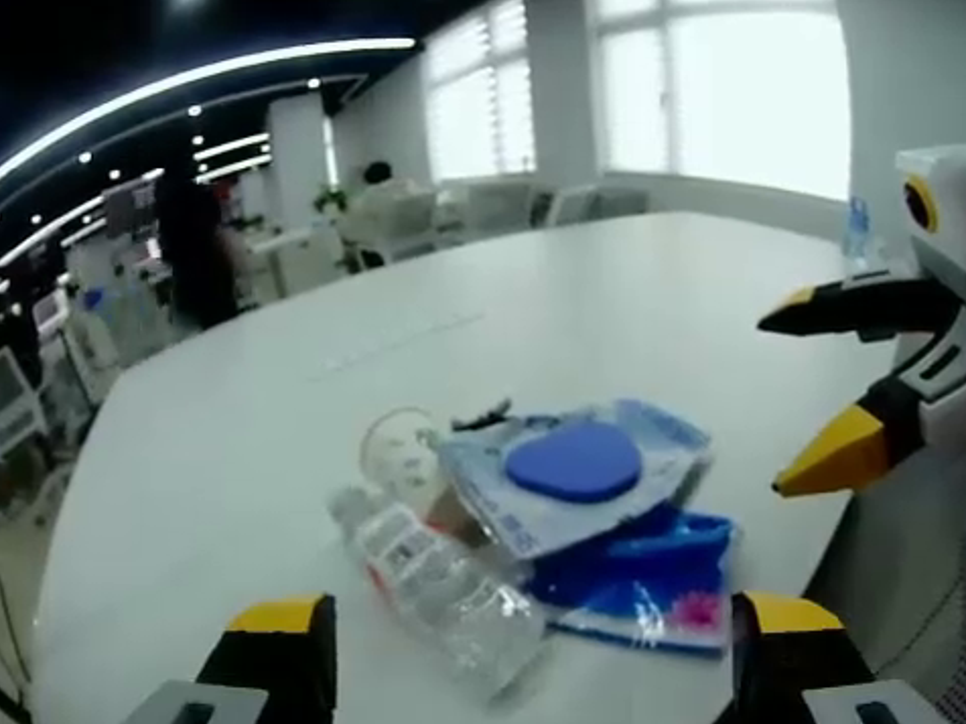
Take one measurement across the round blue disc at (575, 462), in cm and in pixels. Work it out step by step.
Physical span ≈ 9.6 cm
Opposite edges: (506, 462), (640, 462)
Apparent span = 640 - 506 = 134 px
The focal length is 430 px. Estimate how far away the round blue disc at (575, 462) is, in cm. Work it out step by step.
Depth = focal length * physical span / apparent span = 430 * 9.6 / 134 = 30.8 cm
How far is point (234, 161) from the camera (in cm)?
409.9
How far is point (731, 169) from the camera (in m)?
1.98
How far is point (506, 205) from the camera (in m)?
2.67
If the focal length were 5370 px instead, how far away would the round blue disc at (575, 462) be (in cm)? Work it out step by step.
Depth = focal length * physical span / apparent span = 5370 * 9.6 / 134 = 384.7 cm
